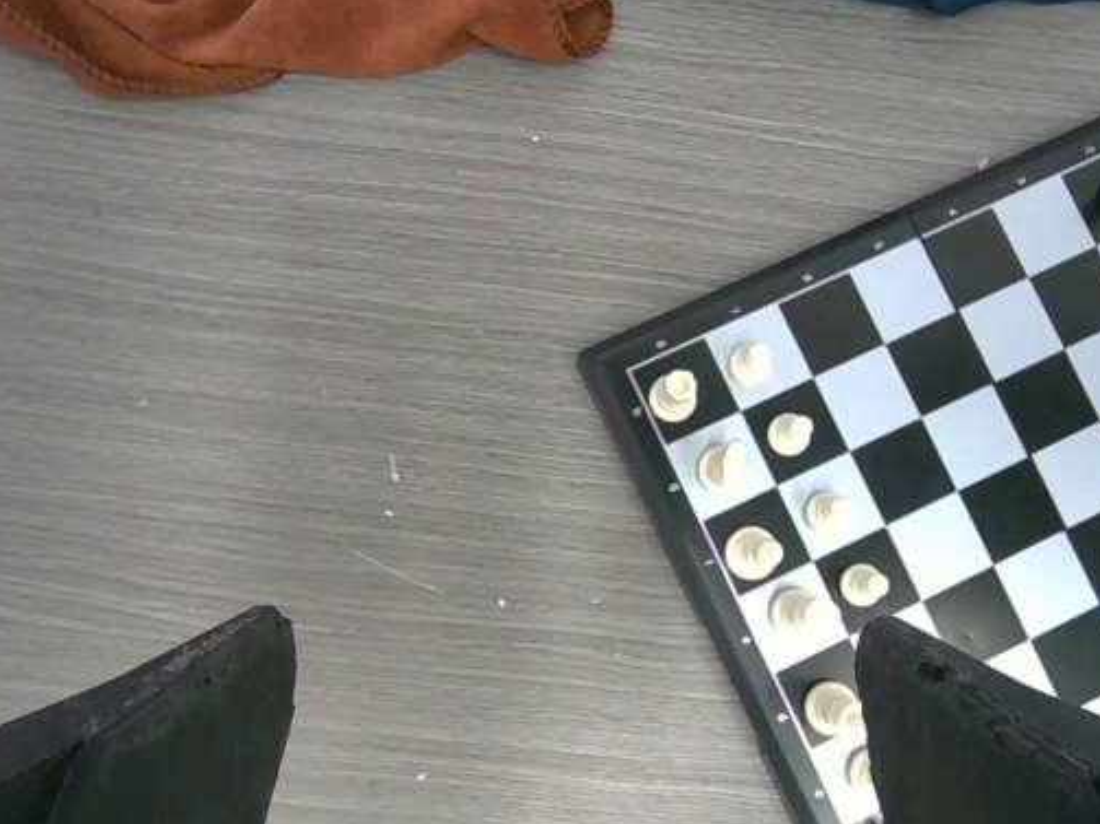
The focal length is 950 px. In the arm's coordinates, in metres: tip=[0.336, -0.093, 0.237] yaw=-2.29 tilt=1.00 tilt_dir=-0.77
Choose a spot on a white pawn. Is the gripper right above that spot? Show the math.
White pawn: pixel (674, 387)
Spot straight below the gripper: (540, 634)
Gap right in the picture ≈ 0.046 m
Gap up in the picture ≈ 0.087 m
Picture right, in the arm's axes = (cos(yaw), sin(yaw)) = (cos(-2.29), sin(-2.29)) = (-0.659, -0.752)
Picture up, in the arm's axes = (-sin(yaw), cos(yaw)) = (0.752, -0.659)
Move = gap right × picture right + gap up × picture up = 0.046 × (-0.659, -0.752) + 0.087 × (0.752, -0.659) = (0.035, -0.092) m
New position = tip + move = (0.336, -0.093) + (0.035, -0.092) = (0.371, -0.185) m
Length of the move = √(0.035² + (-0.092)²) = 0.098 m
Lined up (within 0.02 m)? 0.098 ≥ 0.02, so no
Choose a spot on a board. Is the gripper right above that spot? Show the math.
Board: pixel (1068, 536)
Spot straight below the gripper: (540, 634)
Gap right in the picture ≈ 0.202 m
Gap up in the picture ≈ 0.037 m
Picture right, in the arm's axes = (cos(yaw), sin(yaw)) = (cos(-2.29), sin(-2.29)) = (-0.659, -0.752)
Picture up, in the arm's axes = (-sin(yaw), cos(yaw)) = (0.752, -0.659)
Move = gap right × picture right + gap up × picture up = 0.202 × (-0.659, -0.752) + 0.037 × (0.752, -0.659) = (-0.105, -0.176) m
New position = tip + move = (0.336, -0.093) + (-0.105, -0.176) = (0.231, -0.269) m
Length of the move = √((-0.105)² + (-0.176)²) = 0.205 m
Lined up (within 0.02 m)? 0.205 ≥ 0.02, so no
